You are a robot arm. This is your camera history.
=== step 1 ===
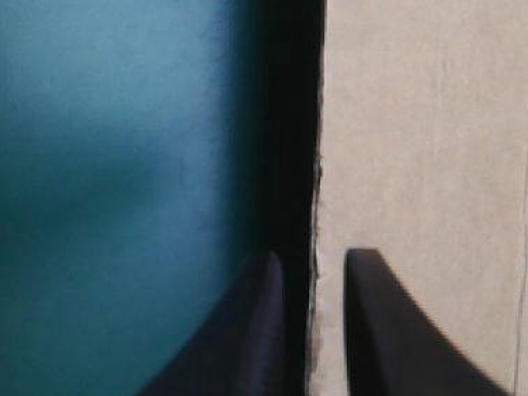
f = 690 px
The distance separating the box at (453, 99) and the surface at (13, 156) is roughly five inches.
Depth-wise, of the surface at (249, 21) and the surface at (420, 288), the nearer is the surface at (249, 21).
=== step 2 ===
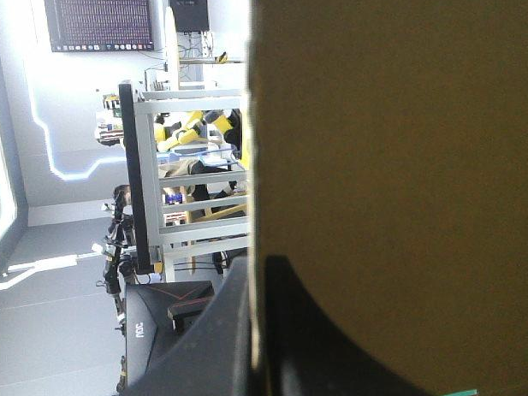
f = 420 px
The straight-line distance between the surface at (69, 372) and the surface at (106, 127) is sixty-six inches.
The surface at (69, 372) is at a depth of one hundred fourteen inches.
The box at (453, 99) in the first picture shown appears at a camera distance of eight inches.
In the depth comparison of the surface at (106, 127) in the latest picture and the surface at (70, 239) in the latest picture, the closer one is the surface at (106, 127) in the latest picture.
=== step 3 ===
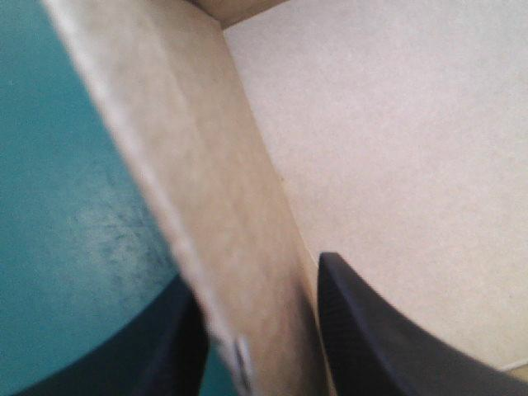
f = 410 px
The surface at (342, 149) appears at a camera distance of six inches.
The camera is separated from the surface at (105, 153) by seven inches.
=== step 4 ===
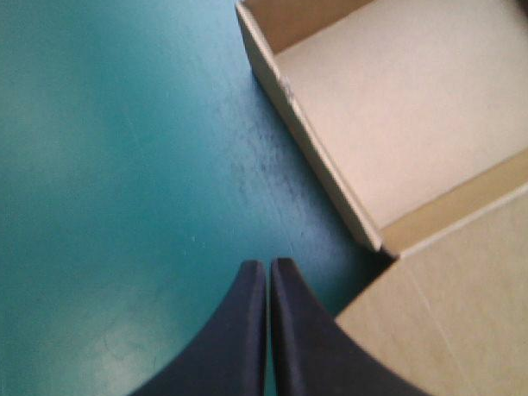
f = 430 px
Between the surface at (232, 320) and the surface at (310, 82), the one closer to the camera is the surface at (232, 320).
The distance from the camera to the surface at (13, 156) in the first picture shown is seven inches.
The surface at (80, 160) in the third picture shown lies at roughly seven inches from the camera.
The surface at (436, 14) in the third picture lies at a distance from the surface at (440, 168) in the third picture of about two inches.
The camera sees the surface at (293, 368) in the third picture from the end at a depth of three inches.
